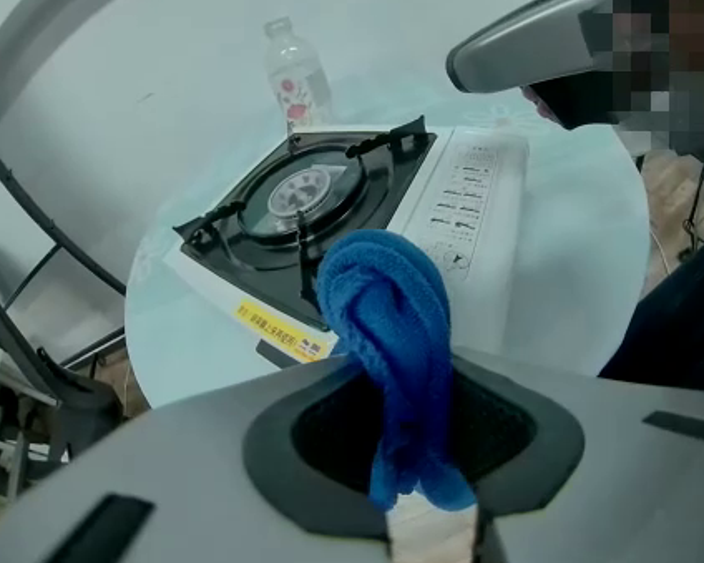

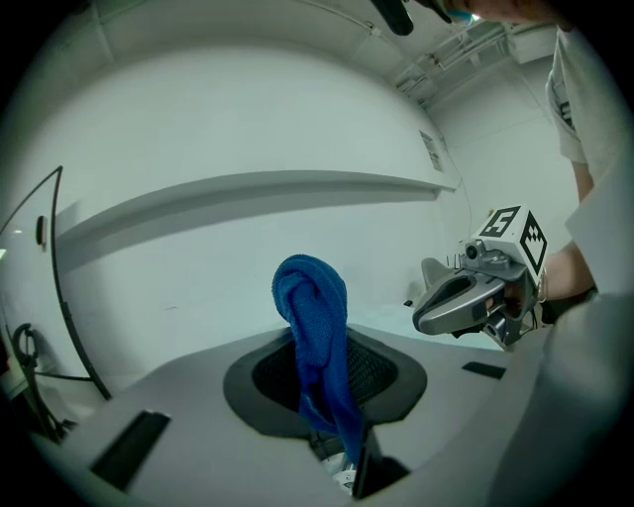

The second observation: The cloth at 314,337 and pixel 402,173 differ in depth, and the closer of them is the cloth at 314,337.
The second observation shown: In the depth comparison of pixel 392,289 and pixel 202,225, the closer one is pixel 202,225.
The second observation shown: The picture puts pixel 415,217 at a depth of 1333 millimetres.
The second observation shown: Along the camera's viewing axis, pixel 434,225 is 1538 millimetres out.
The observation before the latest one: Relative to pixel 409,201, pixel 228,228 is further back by 63 millimetres.
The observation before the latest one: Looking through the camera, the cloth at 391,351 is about 88 millimetres away.
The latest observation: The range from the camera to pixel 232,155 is 517 millimetres.
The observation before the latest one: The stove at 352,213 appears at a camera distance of 195 millimetres.
